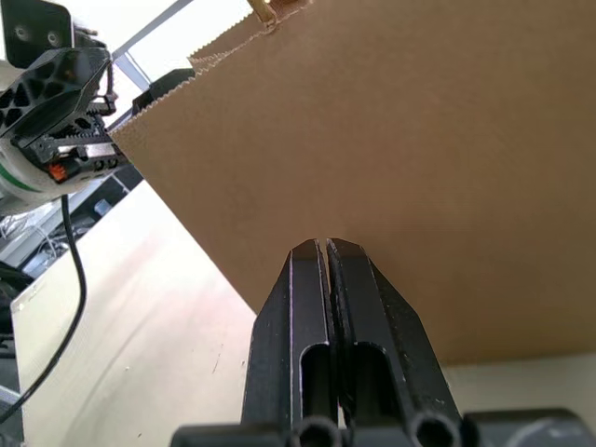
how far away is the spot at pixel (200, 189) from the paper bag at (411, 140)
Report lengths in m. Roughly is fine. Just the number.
0.06
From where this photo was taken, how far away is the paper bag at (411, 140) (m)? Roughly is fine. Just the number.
0.08
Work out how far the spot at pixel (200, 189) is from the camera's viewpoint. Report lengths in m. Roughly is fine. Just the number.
0.11
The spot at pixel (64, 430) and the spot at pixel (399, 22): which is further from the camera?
spot at pixel (64, 430)
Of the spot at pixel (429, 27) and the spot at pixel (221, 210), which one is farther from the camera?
spot at pixel (221, 210)
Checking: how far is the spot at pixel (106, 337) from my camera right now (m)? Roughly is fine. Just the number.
0.31
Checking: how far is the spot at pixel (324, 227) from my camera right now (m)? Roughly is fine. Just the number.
0.10
